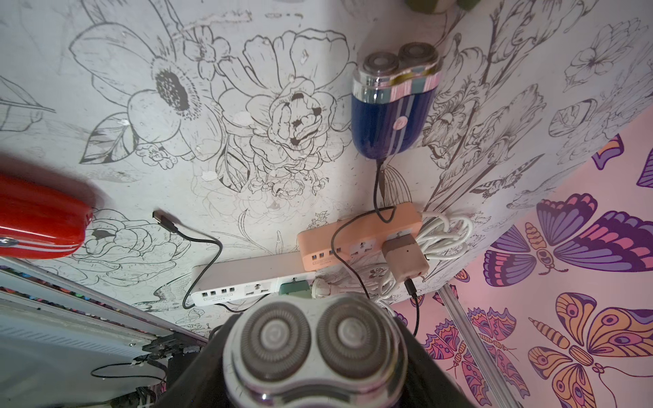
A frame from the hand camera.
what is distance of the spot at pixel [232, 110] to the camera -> It's about 0.154 meters away.
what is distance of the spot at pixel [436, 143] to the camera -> It's about 0.233 meters away.
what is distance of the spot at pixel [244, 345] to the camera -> It's about 0.066 meters away.
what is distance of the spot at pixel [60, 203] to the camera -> It's about 0.154 meters away.
